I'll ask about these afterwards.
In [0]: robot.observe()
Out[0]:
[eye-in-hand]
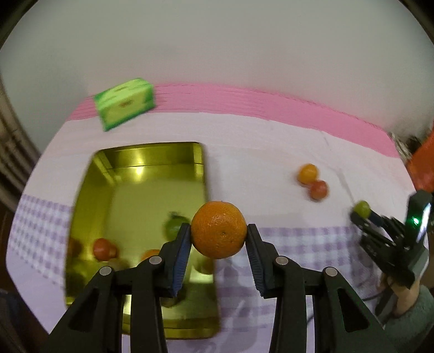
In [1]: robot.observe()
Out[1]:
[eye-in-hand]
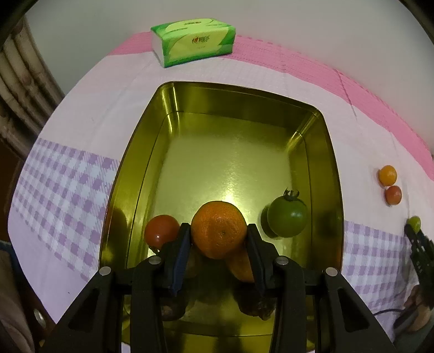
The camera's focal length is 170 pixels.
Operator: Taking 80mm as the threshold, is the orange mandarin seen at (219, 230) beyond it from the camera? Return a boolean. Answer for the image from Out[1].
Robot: true
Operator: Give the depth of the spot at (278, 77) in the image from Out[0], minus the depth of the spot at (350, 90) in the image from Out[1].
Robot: 135mm
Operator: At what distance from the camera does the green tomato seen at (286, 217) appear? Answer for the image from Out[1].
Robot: 125mm
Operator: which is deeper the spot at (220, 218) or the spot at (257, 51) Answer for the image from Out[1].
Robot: the spot at (257, 51)
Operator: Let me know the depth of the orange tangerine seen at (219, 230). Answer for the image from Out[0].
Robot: 102mm
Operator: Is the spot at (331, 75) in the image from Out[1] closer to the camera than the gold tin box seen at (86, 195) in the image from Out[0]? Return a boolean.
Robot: false
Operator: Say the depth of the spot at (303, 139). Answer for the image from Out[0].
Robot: 333mm
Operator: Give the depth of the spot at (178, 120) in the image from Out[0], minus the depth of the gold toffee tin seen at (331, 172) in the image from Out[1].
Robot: 209mm
